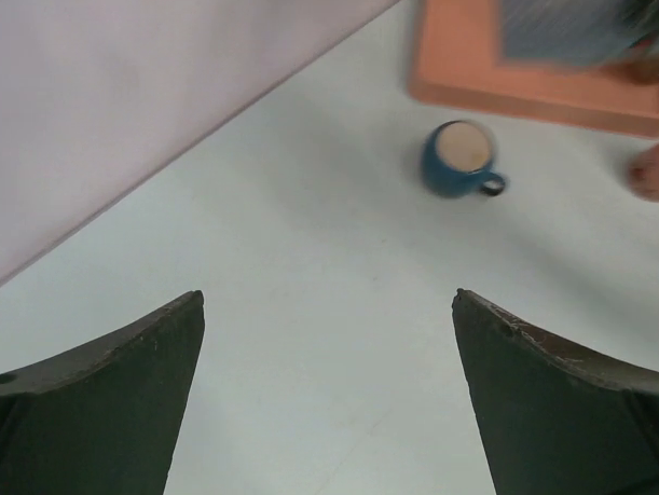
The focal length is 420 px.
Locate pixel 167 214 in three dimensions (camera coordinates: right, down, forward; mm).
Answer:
(-193, -40, 503)

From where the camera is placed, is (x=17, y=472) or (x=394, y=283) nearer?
(x=17, y=472)

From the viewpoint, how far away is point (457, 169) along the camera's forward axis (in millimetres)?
466

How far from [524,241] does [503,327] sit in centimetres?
44.7

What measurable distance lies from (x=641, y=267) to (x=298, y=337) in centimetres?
42.2

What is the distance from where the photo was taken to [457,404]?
17.84 inches

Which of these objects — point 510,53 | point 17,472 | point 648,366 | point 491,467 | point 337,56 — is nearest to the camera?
point 17,472

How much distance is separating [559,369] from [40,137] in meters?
0.432

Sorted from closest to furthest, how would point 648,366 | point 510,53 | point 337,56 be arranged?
1. point 510,53
2. point 648,366
3. point 337,56

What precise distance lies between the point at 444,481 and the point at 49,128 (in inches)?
20.00

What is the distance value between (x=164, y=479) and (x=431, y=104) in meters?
0.542

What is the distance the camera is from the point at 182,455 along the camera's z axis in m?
0.432

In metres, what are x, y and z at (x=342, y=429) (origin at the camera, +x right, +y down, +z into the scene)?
(0.014, 0.193, 0.443)

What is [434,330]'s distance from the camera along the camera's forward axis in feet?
1.558

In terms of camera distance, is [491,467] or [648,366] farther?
[648,366]

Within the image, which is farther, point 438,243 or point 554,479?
point 438,243

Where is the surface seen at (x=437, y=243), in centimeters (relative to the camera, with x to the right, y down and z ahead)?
(12.9, -0.5, 50.4)

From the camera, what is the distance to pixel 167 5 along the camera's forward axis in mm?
359

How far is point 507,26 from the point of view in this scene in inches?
8.71

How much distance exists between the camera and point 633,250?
509 millimetres

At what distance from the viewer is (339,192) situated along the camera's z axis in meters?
0.518

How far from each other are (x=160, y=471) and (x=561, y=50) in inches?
9.92

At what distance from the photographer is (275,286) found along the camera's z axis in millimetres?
484
